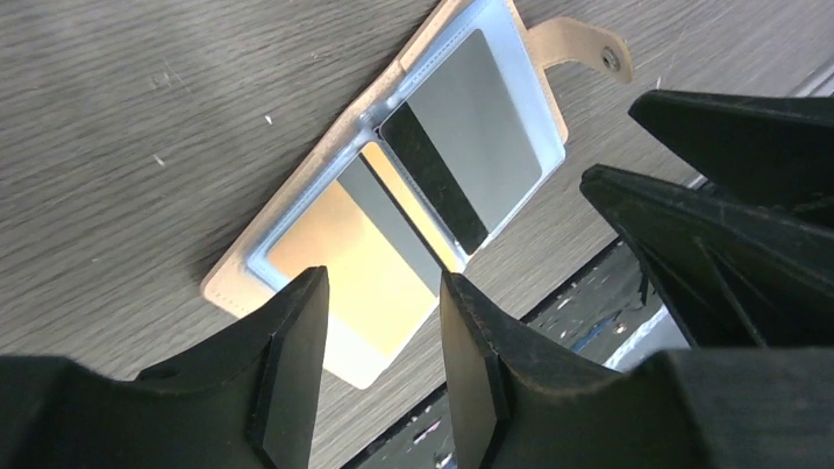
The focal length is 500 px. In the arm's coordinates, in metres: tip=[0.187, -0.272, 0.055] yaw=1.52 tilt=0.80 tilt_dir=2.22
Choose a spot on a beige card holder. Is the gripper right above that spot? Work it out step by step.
Beige card holder: at (371, 334)
Where the gripper would land: (318, 239)
Error right in the image ≈ 0.024 m
Error up in the image ≈ -0.050 m
Image right, in the arm's axes = (cos(yaw), sin(yaw)) = (cos(1.52), sin(1.52)) = (0.051, 0.999)
Image up, in the arm's axes = (-sin(yaw), cos(yaw)) = (-0.999, 0.051)
Move = error right × image right + error up × image up = 0.024 × (0.051, 0.999) + (-0.050) × (-0.999, 0.051) = (0.051, 0.021) m
Goal = tip + move = (0.187, -0.272) + (0.051, 0.021) = (0.238, -0.251) m
Distance to move = √(0.051² + 0.021²) = 0.055 m
Lined up (within 0.02 m)? 0.055 ≥ 0.02, so no
